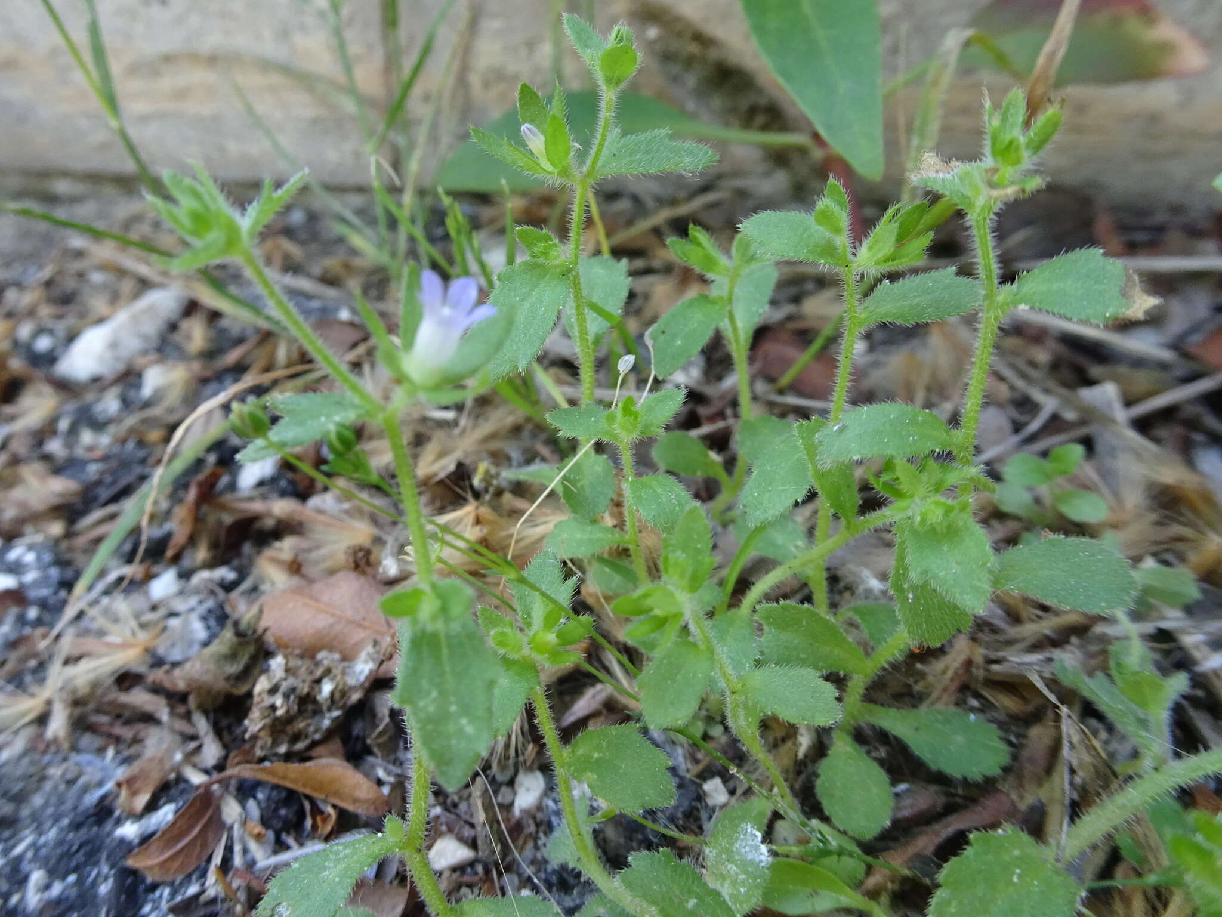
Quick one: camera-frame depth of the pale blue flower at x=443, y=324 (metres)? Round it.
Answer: ~0.11 metres.
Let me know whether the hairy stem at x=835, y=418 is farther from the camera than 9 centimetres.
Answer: Yes.
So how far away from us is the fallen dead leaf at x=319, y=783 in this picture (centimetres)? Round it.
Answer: ~15 centimetres.
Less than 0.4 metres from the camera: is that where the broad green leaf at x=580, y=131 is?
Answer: Yes.
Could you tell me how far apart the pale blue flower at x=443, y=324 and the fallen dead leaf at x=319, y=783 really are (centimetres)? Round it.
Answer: ~6 centimetres.
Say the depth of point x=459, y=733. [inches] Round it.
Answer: ~4 inches.
